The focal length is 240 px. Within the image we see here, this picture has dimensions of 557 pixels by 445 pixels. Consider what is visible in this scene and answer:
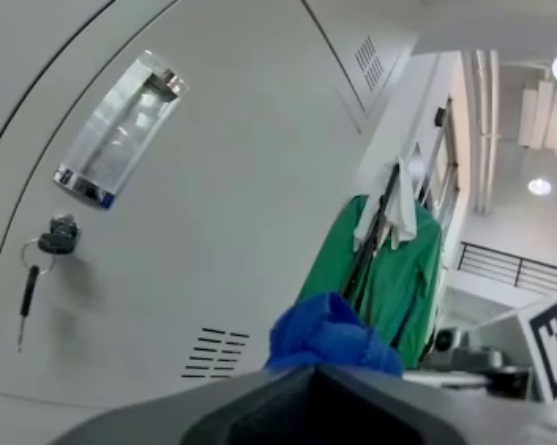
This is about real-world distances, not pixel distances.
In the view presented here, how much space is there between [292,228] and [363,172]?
105.4cm

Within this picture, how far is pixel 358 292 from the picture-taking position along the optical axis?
2.697 ft

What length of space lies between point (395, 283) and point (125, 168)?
0.996 meters

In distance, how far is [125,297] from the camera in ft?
0.553

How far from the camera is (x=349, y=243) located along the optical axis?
963 mm

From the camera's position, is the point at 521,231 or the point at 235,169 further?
the point at 521,231

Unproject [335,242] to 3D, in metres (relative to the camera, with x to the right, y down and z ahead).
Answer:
(0.246, 0.084, 1.008)

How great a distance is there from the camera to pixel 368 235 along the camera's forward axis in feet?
2.972

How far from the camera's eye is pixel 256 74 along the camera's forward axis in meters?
0.208

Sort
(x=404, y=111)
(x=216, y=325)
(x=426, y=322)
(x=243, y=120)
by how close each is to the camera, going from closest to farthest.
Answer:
(x=243, y=120) < (x=216, y=325) < (x=426, y=322) < (x=404, y=111)

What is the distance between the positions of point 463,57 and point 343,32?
4089mm

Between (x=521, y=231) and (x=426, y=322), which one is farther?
(x=521, y=231)

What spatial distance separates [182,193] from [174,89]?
81 mm

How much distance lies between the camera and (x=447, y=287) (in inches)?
189.55

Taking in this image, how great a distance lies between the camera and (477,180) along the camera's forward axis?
440.5 cm

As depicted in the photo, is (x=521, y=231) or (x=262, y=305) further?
(x=521, y=231)

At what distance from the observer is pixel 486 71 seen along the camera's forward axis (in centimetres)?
253.8

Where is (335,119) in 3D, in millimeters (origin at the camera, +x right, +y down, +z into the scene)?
(70, -134, 290)

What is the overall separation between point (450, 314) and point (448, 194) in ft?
11.664

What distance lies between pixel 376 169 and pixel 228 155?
126.7cm

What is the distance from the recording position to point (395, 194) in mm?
913

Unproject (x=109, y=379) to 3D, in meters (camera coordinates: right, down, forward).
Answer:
(-0.151, 0.131, 0.161)

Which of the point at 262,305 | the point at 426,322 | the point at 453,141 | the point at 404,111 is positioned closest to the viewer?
the point at 262,305
